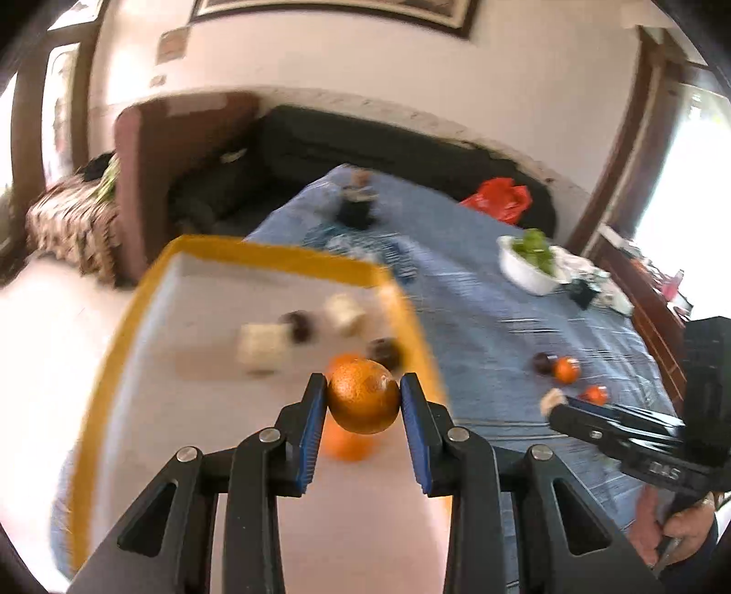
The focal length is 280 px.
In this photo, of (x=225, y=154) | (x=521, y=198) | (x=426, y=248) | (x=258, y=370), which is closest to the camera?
(x=258, y=370)

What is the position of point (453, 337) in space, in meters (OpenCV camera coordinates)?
(0.101, 0.034, 0.307)

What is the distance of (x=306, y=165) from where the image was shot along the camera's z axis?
1393 millimetres

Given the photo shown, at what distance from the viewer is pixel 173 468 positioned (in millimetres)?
56

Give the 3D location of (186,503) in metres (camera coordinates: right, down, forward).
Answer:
(-0.044, 0.048, 0.046)

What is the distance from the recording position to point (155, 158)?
0.787 metres

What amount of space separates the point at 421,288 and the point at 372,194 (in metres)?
0.187

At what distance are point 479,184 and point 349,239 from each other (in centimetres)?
133.8

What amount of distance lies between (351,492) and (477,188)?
1607 millimetres

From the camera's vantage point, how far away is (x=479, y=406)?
9.63 inches

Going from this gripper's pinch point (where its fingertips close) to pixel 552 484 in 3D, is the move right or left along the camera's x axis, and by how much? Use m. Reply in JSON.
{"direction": "right", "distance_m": 0.049}

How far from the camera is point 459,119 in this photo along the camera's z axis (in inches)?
53.34

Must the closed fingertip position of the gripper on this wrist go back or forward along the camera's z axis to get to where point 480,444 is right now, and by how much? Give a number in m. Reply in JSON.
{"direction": "back", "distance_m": 0.059}

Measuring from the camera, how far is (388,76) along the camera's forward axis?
4.085 feet

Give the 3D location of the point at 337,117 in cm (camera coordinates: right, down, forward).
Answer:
(-15.3, -108.2, 132.6)

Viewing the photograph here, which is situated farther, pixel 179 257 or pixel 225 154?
pixel 225 154

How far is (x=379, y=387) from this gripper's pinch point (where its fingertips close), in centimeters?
2.0

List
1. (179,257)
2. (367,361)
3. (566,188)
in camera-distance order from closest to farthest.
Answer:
(367,361) < (179,257) < (566,188)

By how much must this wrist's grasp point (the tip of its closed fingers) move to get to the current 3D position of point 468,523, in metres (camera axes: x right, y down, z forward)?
(0.023, 0.012, -0.086)

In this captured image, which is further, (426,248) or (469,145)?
(469,145)

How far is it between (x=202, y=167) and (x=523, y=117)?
1.878 metres

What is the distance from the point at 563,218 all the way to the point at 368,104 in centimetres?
154.1

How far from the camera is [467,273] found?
384 mm

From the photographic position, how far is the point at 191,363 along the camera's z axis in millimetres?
189

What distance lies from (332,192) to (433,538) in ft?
1.781

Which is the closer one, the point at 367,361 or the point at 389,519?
the point at 367,361

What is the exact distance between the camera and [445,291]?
37.2 centimetres
